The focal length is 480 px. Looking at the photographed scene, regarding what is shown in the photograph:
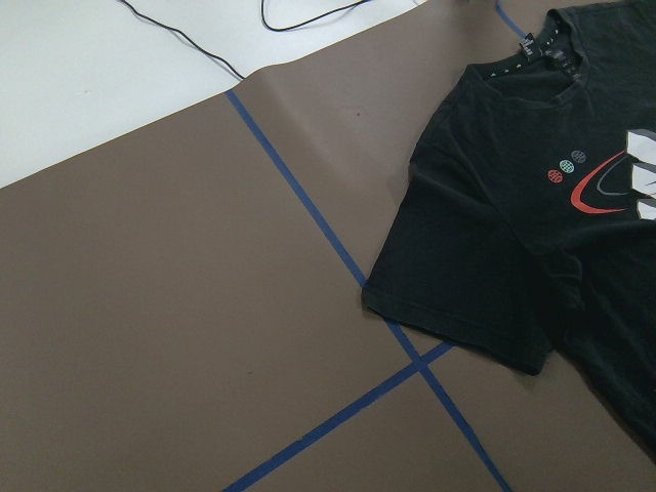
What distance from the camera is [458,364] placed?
467 millimetres

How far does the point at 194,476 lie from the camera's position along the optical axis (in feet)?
1.362

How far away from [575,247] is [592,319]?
80mm

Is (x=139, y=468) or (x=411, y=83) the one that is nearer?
(x=139, y=468)

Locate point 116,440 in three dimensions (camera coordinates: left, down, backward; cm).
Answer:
(18.9, 17.1, -42.4)

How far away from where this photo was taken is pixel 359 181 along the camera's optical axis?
0.549 meters

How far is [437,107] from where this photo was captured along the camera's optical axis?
0.601 metres

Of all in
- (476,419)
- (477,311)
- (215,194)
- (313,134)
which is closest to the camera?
(476,419)

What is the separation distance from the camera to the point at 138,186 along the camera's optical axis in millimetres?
533

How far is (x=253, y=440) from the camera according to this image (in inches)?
16.92

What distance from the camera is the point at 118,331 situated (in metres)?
0.465

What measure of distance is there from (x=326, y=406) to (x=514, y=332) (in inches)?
7.90

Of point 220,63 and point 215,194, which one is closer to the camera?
point 215,194

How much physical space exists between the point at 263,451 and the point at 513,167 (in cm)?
41.3

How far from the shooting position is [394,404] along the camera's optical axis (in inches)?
17.64

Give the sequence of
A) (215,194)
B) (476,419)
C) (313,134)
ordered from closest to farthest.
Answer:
(476,419) → (215,194) → (313,134)

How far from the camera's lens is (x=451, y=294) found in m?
0.493

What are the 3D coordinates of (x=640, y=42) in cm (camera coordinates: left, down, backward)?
(-43.5, -28.8, -66.1)

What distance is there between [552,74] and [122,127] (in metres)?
0.601

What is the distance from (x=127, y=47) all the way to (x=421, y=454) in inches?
28.67

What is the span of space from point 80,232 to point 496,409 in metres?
0.459

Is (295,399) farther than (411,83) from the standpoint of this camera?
No

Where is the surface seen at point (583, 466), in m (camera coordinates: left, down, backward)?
(-0.232, 0.199, -0.432)
